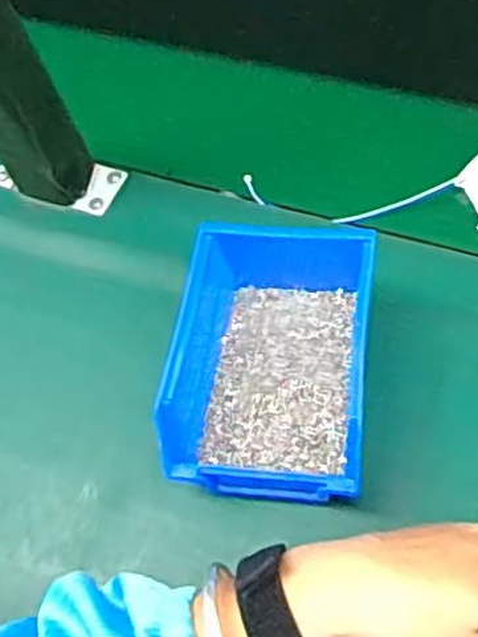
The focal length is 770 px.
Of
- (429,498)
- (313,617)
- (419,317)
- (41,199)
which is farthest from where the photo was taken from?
(41,199)

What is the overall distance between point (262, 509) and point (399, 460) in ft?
0.27

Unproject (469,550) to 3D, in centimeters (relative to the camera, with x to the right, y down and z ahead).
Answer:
(10.6, 10.5, 35.7)

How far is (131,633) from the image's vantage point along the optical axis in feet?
1.16

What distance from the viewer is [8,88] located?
47.8cm

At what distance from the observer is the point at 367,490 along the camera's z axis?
1.472ft

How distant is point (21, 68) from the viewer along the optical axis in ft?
1.57

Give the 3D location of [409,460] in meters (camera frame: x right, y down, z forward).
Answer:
(0.101, 0.082, 0.455)

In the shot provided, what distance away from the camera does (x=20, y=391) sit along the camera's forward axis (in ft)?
1.70

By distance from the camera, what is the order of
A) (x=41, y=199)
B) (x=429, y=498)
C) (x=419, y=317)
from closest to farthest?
(x=429, y=498)
(x=419, y=317)
(x=41, y=199)

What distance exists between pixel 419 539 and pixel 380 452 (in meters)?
0.10

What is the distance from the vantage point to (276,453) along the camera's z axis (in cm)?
44.4

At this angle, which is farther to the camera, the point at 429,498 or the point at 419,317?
the point at 419,317

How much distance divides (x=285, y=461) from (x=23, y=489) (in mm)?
158

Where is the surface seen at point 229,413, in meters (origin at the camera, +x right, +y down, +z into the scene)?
(-0.003, 0.053, 0.460)

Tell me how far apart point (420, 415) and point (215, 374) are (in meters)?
0.13

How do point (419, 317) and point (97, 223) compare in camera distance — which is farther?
point (97, 223)

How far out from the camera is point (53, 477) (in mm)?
487

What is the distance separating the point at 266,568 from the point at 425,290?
225 mm

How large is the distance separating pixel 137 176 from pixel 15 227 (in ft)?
0.31

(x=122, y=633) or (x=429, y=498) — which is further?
(x=429, y=498)

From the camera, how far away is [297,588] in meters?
0.35

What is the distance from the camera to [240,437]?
0.45 m
